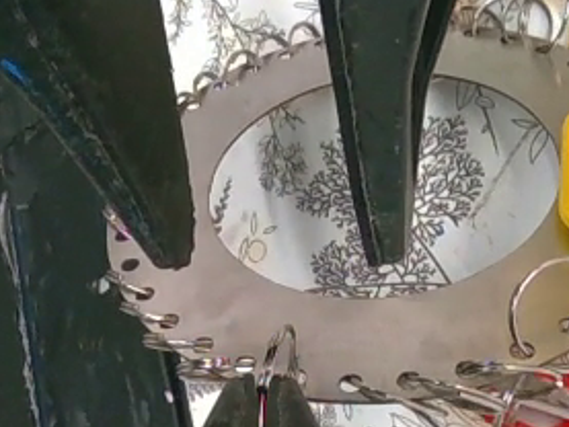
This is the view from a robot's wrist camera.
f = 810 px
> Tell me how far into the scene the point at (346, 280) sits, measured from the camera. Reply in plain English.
The camera is 25.3 cm from the point at (346, 280).
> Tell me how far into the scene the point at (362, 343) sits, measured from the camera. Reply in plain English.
The camera is 16.5 cm from the point at (362, 343).
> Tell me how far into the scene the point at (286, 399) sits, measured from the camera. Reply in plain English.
The camera is 12.6 cm from the point at (286, 399).
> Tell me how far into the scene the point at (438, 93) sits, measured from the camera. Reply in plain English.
The camera is 25.0 cm from the point at (438, 93).
